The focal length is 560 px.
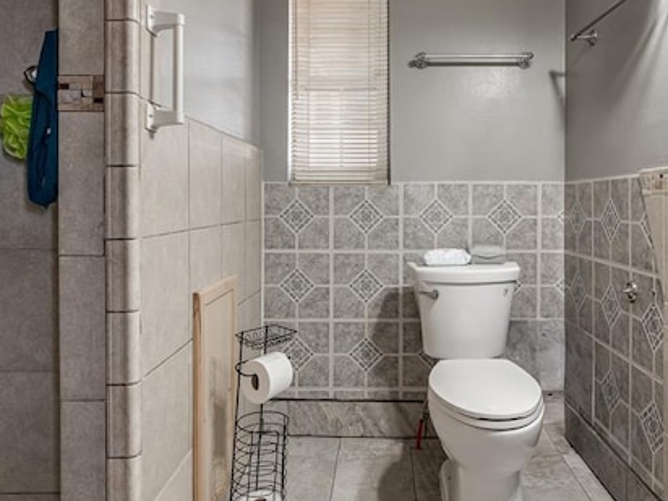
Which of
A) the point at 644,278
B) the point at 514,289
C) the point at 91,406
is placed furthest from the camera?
the point at 514,289

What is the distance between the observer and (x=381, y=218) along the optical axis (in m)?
2.58

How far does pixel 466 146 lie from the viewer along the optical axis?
8.35 ft

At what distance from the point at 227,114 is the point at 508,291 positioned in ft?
4.36

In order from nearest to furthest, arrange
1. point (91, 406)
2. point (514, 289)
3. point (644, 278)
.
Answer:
1. point (91, 406)
2. point (644, 278)
3. point (514, 289)

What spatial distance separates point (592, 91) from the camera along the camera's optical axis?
2.17m

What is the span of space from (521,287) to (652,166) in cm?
98

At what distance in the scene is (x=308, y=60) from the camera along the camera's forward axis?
8.46 ft

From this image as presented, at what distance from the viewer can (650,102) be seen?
5.60ft

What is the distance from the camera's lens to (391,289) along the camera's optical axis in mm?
2604

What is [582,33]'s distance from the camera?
6.95 ft

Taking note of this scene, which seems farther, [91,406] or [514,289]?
[514,289]

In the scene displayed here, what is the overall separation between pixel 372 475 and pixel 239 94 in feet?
5.28

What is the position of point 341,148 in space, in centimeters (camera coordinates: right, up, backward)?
(4, 49, -261)

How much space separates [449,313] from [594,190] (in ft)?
2.51

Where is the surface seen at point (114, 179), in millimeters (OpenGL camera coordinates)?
(-479, 159, -1236)

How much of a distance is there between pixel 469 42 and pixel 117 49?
177 cm

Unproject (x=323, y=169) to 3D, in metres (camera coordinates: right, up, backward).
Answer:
(-0.05, 0.39, -2.62)

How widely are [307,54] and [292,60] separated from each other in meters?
0.08

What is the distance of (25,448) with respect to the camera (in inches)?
59.5

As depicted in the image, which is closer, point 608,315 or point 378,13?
point 608,315

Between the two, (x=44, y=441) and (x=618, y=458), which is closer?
(x=44, y=441)

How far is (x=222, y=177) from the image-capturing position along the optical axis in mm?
1948
